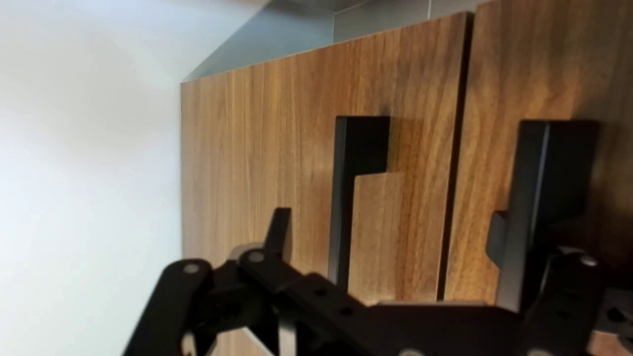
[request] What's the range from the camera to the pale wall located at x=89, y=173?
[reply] 637 mm.
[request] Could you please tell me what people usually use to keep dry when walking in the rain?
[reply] People usually use an umbrella or a raincoat to keep dry.
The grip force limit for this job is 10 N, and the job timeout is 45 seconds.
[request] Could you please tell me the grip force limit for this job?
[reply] The grip force limit for this job is 10 N.
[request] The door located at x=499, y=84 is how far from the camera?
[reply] 165 mm.
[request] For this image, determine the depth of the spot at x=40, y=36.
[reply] 571 mm.
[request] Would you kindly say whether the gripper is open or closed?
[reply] The gripper is open.
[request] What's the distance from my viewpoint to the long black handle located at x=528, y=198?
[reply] 124 mm.
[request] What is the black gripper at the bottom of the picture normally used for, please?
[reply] Grasping and holding objects
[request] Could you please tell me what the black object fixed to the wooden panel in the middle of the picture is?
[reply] It is a black handle.
